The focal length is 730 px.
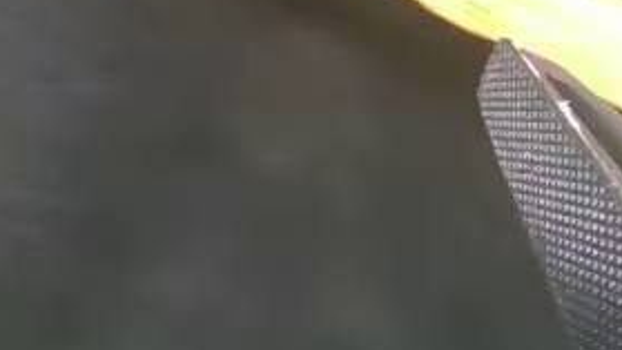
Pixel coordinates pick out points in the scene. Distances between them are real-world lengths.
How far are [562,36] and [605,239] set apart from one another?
159 millimetres

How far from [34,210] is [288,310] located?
10.8 cm

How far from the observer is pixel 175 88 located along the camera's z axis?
28.3 centimetres

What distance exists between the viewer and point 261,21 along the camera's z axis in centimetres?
28.3

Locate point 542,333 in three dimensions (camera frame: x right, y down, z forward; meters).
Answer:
(0.076, 0.052, 0.273)

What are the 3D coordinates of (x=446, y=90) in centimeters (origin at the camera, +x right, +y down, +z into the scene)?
(4.8, -3.2, 27.9)

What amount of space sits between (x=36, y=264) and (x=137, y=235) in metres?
0.043

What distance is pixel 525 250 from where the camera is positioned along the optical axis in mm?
275

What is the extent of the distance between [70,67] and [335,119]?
109 millimetres

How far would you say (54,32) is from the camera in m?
0.286

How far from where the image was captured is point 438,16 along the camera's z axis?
0.280 meters

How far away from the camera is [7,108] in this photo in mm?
285

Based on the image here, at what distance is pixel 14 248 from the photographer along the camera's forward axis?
28.1cm

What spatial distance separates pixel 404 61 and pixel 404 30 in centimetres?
1.2

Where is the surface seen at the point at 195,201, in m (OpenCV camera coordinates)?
(-0.045, 0.010, 0.280)

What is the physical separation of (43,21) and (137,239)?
10.0cm

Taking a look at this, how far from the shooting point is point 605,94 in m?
0.275

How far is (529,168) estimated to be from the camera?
0.408 ft
